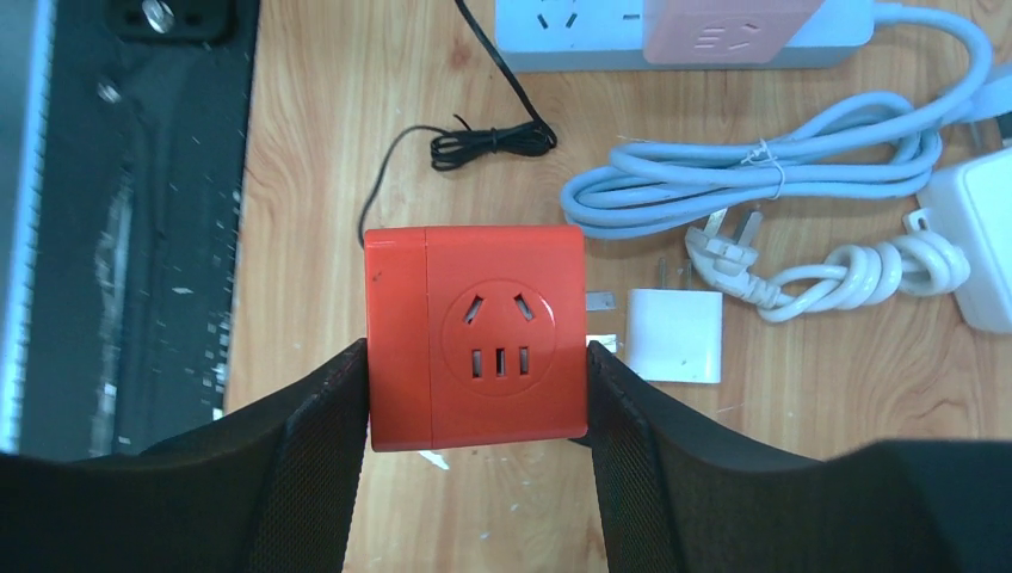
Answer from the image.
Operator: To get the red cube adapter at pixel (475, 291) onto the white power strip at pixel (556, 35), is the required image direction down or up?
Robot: up
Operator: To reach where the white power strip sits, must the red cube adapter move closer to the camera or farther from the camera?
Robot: farther
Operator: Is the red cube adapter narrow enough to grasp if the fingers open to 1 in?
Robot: no
